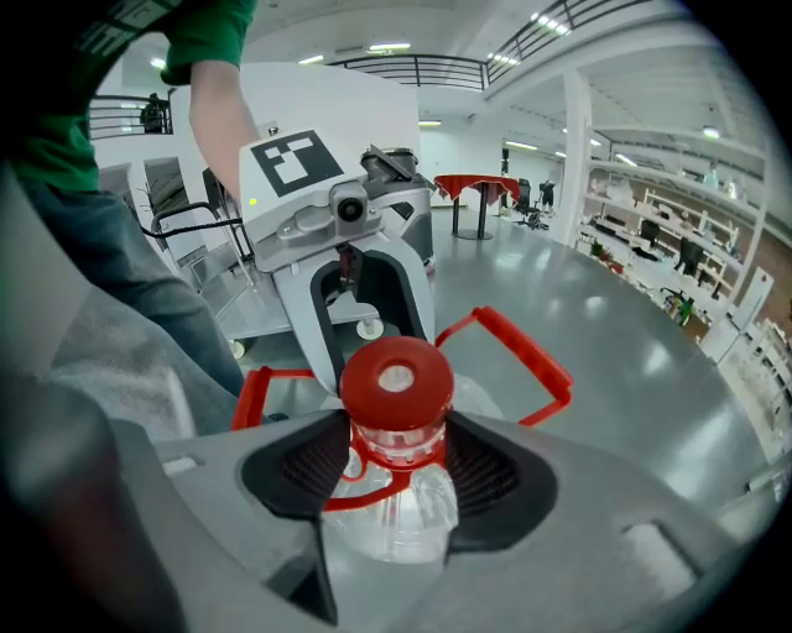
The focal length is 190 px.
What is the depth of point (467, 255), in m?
1.70
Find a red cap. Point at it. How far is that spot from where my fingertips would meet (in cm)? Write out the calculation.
Where the fingertips would meet: at (384, 406), depth ≈ 10.7 cm
Red cap: at (375, 407), depth ≈ 8.8 cm
Forward = object depth − fingertip depth = 8.8 − 10.7 = -1.9 cm
Right of the fingertips ≈ -0.3 cm
Down from the fingertips ≈ -0.9 cm
Distance = √(forward² + right² + down²) = √((-1.9)² + (-0.3)² + (-0.9)²) = 2.1 cm
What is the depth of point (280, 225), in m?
0.12
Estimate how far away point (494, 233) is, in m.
2.42
